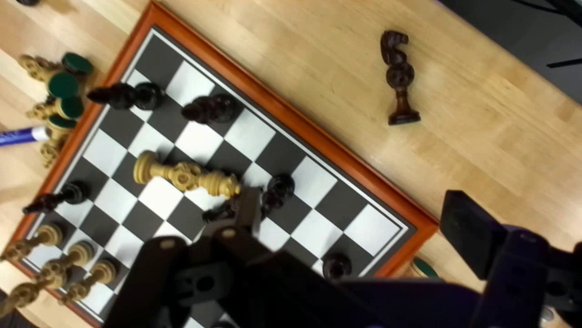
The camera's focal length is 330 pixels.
(1) Give me the range from the camera to the dark knight at (x=399, y=77). Give it in cm. Tell me briefly.
Solution: Relative to the camera, the dark knight at (x=399, y=77) sits at a depth of 30.8 centimeters.
(2) distance the dark knight at (x=399, y=77) and the surface at (x=292, y=32)
Give it in cm. Tell me briefly.
Solution: The distance of the dark knight at (x=399, y=77) from the surface at (x=292, y=32) is about 11.6 centimeters.
(3) Tell me how far into the scene the surface at (x=474, y=159) sits, measured from the camera. Give it in cm. Tell me briefly.
Solution: Seen from the camera, the surface at (x=474, y=159) lies at a depth of 33.3 centimeters.
(4) Guess how far the surface at (x=181, y=79) is from the lens. Give it in cm. Tell me briefly.
Solution: The range from the camera to the surface at (x=181, y=79) is 34.7 centimeters.
(5) What's the depth of the surface at (x=179, y=166) in this frame, in cm? Tell me briefly.
Solution: The estimated depth of the surface at (x=179, y=166) from the camera is 34.0 centimeters.
